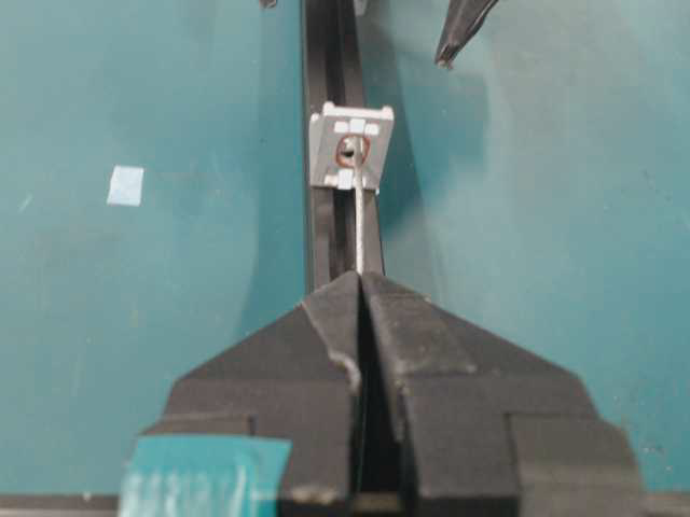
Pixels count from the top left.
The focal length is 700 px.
the spot at pixel [78, 236] depth (centimeters): 22.6
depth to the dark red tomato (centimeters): no dark red tomato in this image
distance camera to the spot at pixel [242, 40] (centimeters): 30.7
small silver block position in the image: [352, 148]
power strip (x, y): can't see any power strip
